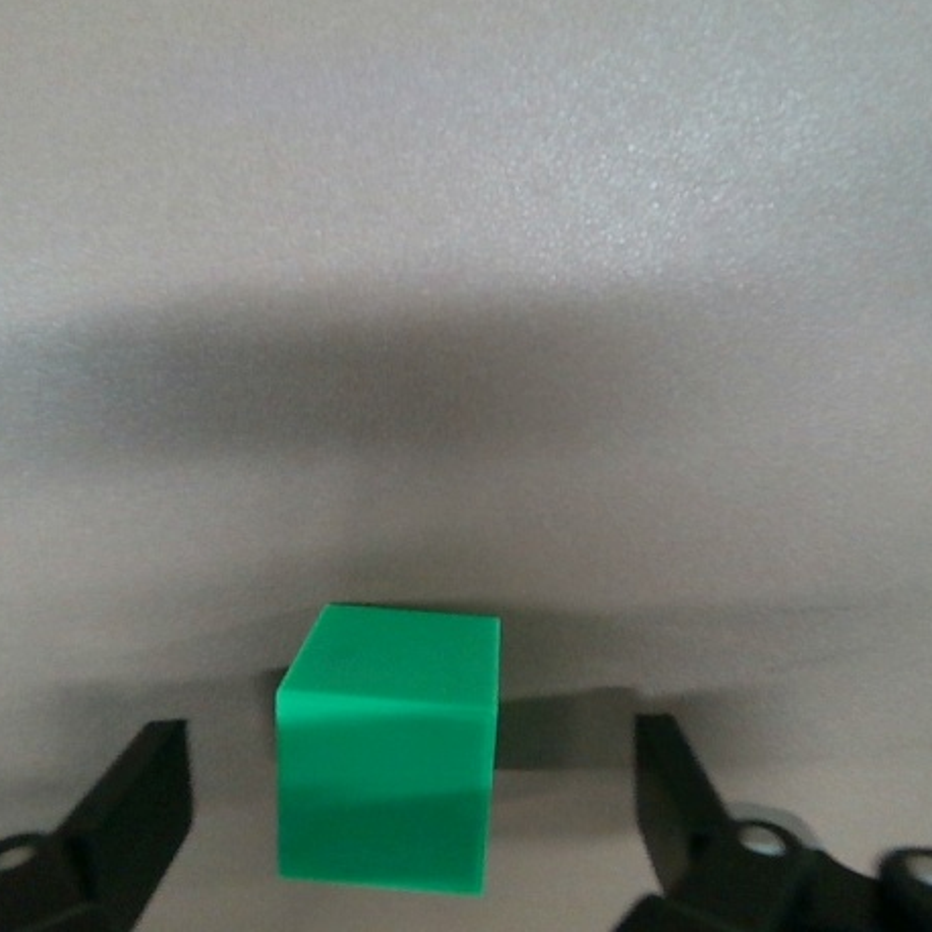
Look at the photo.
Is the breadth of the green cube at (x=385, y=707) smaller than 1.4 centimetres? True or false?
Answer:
false
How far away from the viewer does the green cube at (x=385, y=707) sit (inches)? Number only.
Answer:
5
